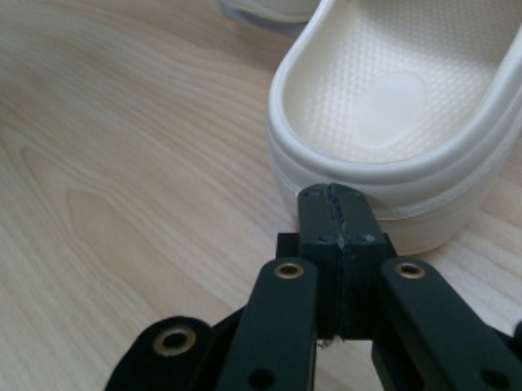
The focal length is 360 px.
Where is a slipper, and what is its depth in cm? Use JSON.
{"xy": [408, 77], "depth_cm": 15.7}
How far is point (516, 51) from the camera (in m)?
0.094
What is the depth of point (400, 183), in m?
0.096
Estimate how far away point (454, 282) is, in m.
0.140
